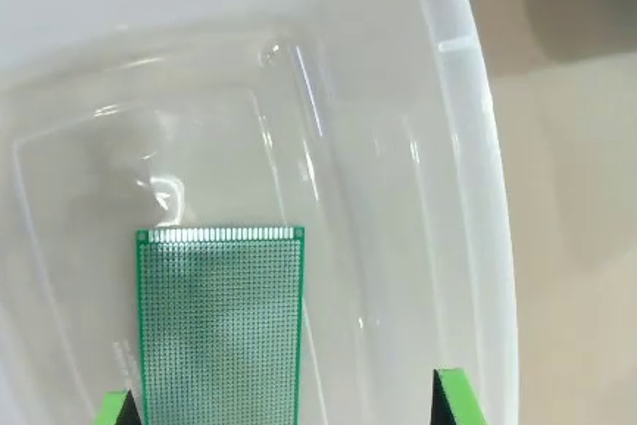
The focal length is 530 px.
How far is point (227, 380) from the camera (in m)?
0.26
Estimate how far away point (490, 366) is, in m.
0.20
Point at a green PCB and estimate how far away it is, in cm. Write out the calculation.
Position in the image: (218, 286)
Edge pixels: (140, 344), (300, 344)
Size in the image = 300 - 140 = 160 px
Actual size ≈ 8.1 cm
Depth = focal length · actual size / size in the image = 530 · 8.1 / 160 = 26.8 cm
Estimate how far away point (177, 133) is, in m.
0.24
